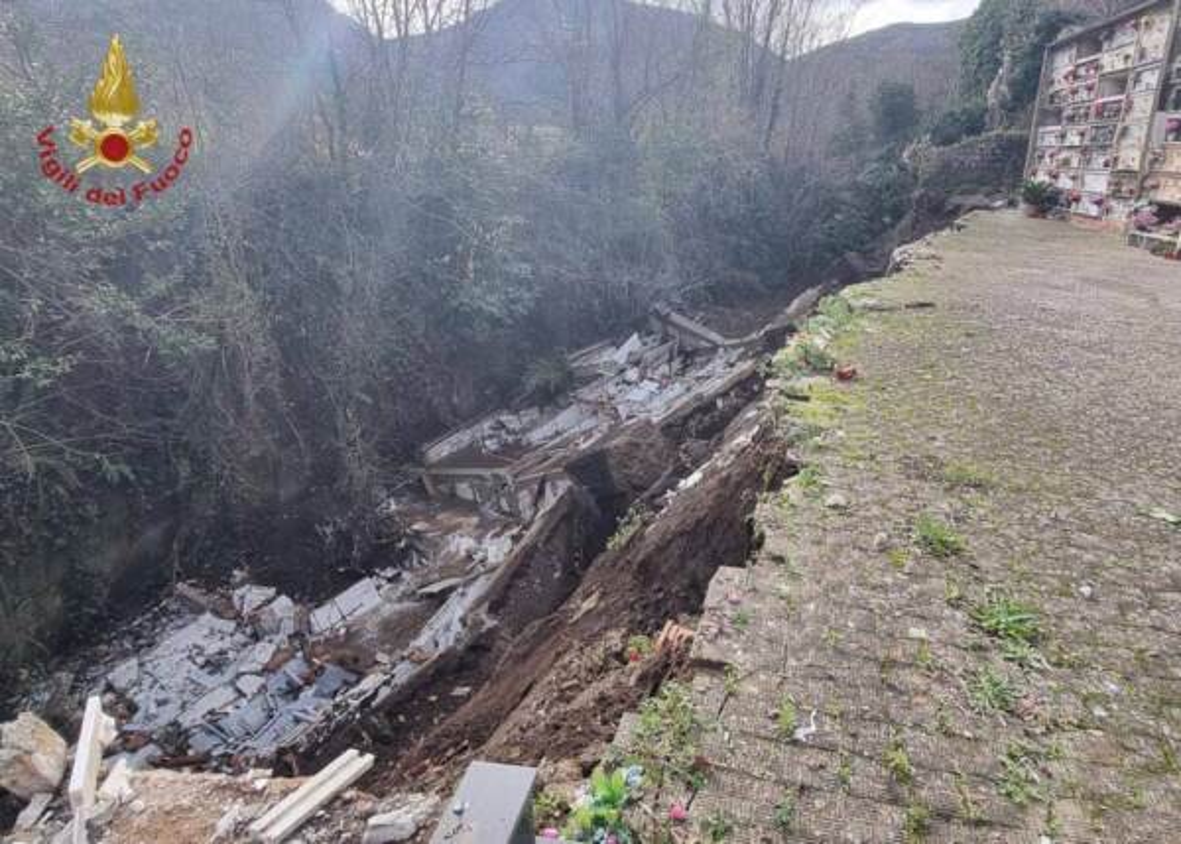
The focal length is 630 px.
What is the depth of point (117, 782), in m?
2.668
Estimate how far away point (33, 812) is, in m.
3.076
